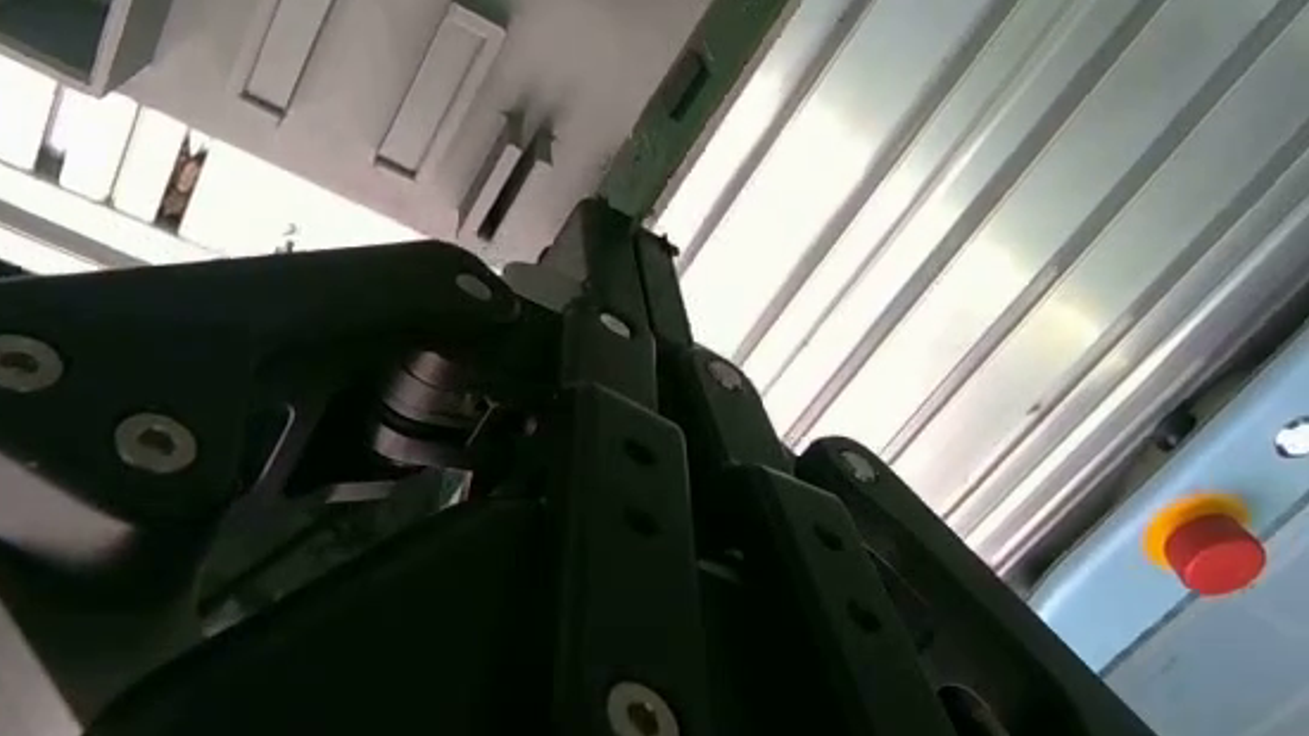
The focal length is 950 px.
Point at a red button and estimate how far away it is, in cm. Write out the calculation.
Pixel: (1215, 554)
Edge pixels: (1185, 526), (1244, 585)
Span in the image = sqrt((1244 - 1185)^2 + (585 - 526)^2) = 83 px
Actual span: about 2.8 cm
Distance from the camera = focal length * actual span / span in the image = 950 * 2.8 / 83 = 32.0 cm
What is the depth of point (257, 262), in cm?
10.2
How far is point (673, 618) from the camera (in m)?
0.076
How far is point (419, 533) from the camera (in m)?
0.083
